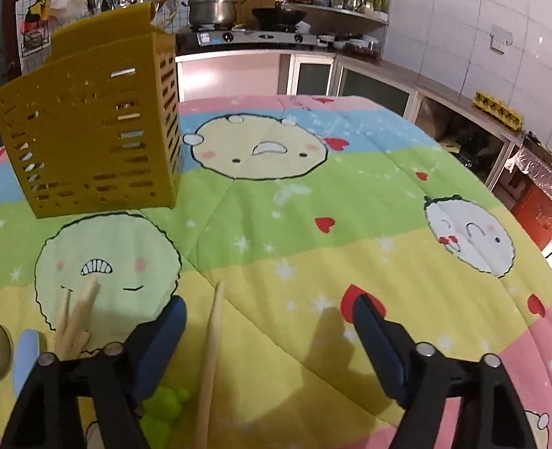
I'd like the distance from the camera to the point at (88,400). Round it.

8cm

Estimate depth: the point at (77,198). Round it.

17cm

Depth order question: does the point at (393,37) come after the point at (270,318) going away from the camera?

Yes

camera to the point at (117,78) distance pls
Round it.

12cm

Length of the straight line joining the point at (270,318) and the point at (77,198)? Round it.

18cm

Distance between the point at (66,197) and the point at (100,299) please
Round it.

10cm

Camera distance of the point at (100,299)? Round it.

13cm

